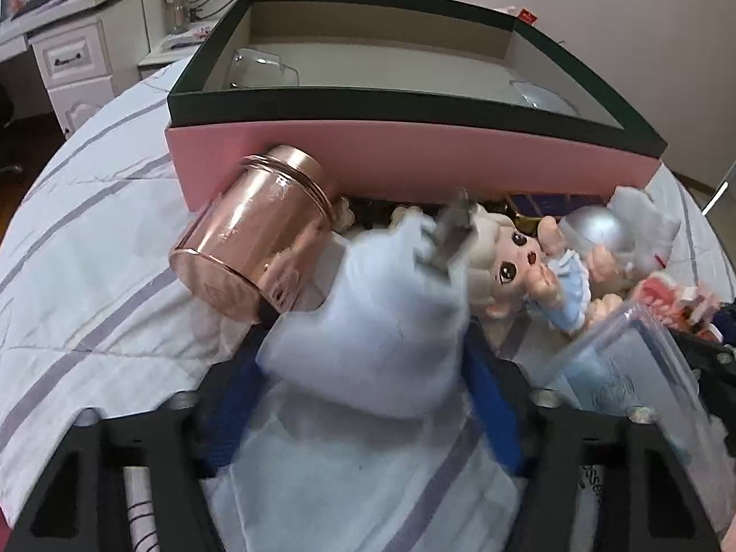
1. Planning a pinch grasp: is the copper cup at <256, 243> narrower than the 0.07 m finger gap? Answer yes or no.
yes
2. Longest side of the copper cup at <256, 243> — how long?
6.2 cm
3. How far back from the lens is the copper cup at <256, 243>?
10.1 cm
